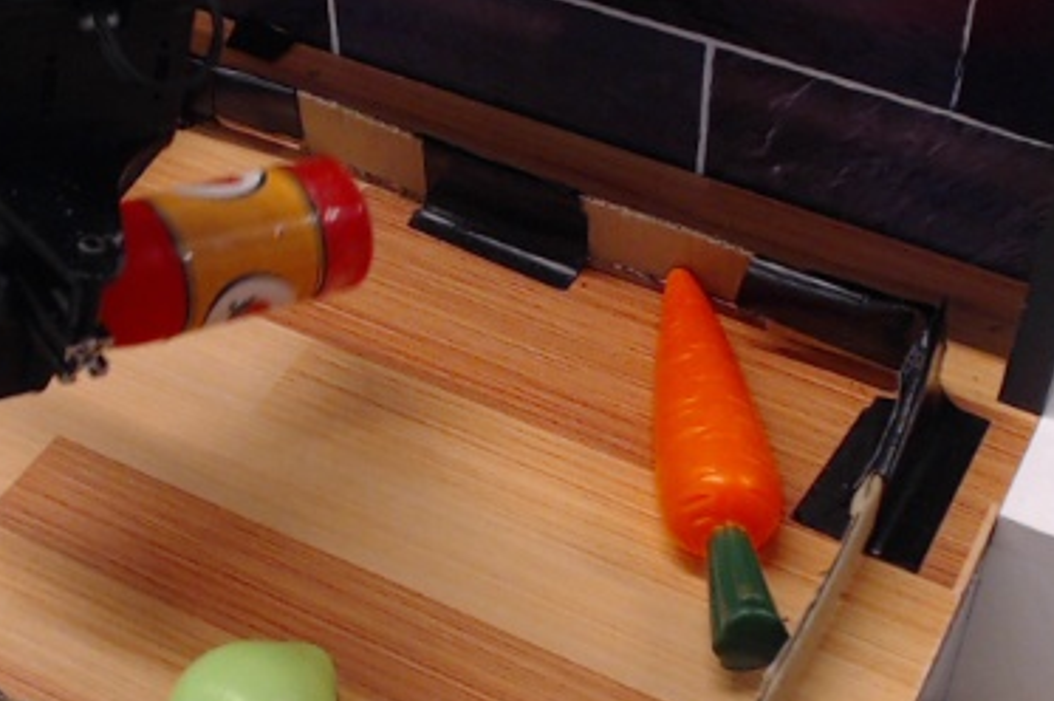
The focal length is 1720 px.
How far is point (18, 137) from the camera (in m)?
0.337
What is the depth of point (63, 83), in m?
0.335
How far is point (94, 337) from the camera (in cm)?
33.4
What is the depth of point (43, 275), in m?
0.344
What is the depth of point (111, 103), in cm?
34.5
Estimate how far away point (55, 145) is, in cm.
34.4
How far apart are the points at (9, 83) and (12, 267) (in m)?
0.038
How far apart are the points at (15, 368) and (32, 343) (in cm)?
0.7
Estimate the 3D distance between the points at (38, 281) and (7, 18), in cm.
5.4
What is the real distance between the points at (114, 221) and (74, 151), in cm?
2.3
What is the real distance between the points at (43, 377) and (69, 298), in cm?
5.6
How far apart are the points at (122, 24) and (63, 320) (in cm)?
5.9
